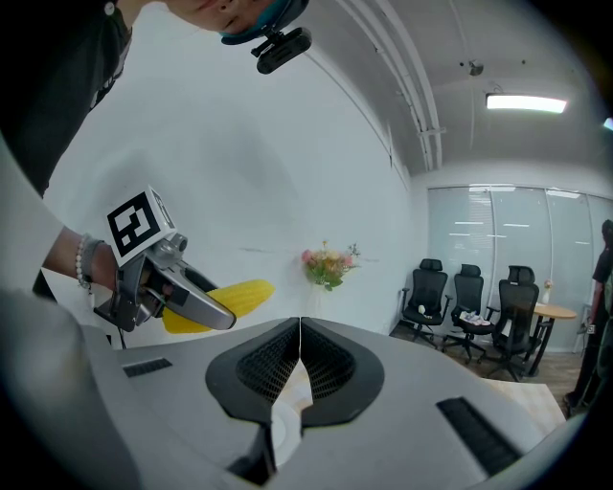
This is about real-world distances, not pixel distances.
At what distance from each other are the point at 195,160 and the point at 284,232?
1.019 feet

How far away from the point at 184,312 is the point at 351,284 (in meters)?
0.760

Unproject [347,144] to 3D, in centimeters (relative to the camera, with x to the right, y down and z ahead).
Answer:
(22.1, -55.0, 67.7)

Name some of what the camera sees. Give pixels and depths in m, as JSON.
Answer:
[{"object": "corn cob", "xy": [227, 300], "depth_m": 0.163}]

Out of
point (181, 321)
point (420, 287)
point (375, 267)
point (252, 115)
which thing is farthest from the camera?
point (420, 287)

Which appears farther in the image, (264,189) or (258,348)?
(264,189)

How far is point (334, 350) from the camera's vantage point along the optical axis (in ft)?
0.220

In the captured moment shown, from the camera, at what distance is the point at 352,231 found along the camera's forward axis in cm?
72.7

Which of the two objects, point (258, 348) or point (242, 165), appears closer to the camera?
point (258, 348)

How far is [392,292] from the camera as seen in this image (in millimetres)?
1414

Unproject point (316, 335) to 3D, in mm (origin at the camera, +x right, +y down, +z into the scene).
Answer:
(6, 56, 81)

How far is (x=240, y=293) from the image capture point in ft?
0.573

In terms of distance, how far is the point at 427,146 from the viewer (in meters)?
1.421

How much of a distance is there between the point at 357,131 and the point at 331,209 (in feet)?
2.107

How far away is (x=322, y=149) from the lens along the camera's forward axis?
54.5 centimetres

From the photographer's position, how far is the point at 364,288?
2.884 ft

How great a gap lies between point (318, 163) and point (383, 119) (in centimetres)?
145.6

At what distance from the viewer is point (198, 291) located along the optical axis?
13.7 centimetres
